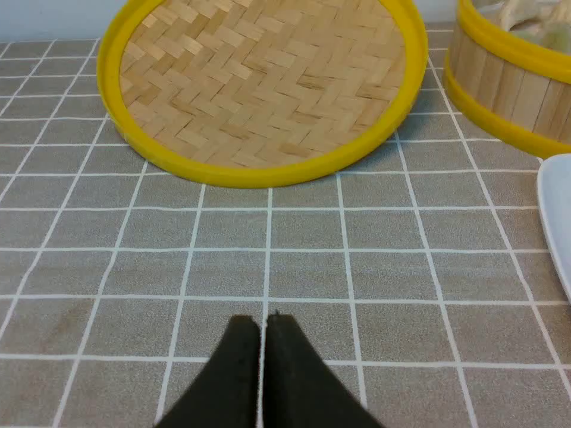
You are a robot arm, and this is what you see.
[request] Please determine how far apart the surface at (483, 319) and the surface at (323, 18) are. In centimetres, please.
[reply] 28.9 centimeters
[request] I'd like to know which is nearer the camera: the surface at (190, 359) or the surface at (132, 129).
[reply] The surface at (190, 359)
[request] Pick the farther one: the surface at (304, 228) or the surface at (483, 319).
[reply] The surface at (304, 228)
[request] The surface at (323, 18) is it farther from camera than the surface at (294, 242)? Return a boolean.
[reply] True
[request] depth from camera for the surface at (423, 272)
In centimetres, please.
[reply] 31.3 centimeters
